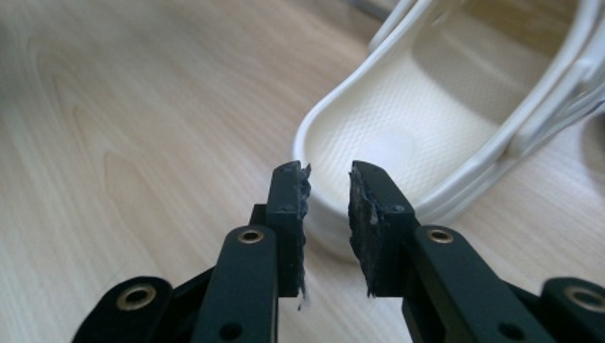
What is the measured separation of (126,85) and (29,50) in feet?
0.38

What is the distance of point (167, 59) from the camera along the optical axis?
0.26 m

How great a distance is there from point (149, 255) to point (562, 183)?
0.24 m

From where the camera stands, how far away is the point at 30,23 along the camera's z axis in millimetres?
296

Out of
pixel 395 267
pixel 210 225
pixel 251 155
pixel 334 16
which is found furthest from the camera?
pixel 334 16

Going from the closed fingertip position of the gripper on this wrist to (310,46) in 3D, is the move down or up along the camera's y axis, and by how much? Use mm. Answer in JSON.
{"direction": "up", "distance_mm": 109}

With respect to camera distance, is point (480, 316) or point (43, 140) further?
point (43, 140)

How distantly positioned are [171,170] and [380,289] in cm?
16.5

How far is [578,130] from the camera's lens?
0.20 m

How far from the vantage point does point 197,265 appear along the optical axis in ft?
0.55

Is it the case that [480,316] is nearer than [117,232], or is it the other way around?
[480,316]

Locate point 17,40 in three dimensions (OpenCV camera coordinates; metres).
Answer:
(-0.260, -0.120, 0.283)

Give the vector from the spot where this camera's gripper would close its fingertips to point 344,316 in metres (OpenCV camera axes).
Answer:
(0.012, 0.064, 0.039)

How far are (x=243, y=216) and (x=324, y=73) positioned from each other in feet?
0.42

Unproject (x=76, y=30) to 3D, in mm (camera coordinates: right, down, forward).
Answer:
(-210, -131, 287)

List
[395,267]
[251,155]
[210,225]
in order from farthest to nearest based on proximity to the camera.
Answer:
[251,155]
[210,225]
[395,267]

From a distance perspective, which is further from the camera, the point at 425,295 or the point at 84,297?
the point at 84,297

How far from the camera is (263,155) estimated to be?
0.20 metres

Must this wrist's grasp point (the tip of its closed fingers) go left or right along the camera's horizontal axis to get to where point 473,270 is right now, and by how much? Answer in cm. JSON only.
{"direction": "right", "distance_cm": 2.4}

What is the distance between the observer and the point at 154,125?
22.2 centimetres

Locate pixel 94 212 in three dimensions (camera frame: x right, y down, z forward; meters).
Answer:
(-0.126, 0.025, 0.188)

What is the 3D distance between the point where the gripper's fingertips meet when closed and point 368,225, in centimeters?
3.5

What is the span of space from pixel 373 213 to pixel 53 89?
28.6 centimetres

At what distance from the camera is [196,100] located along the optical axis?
0.759 feet

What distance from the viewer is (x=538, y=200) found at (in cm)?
17.6

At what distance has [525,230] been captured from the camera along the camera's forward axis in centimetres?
16.7

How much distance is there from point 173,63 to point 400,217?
245 millimetres
